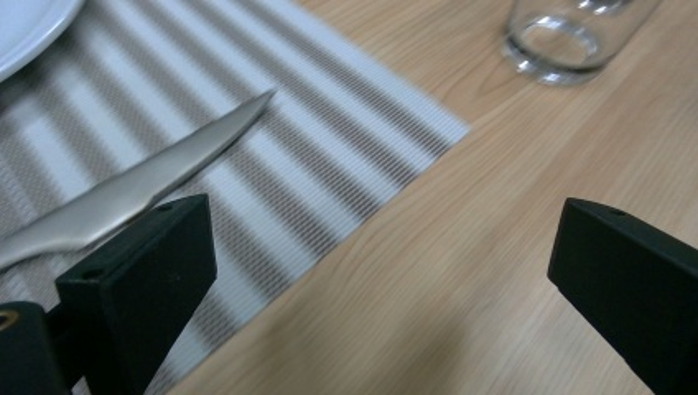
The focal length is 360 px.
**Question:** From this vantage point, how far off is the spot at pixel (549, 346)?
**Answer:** 121 millimeters

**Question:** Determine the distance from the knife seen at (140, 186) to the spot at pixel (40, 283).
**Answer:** 45 millimeters

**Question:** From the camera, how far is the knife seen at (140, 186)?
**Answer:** 138 millimeters

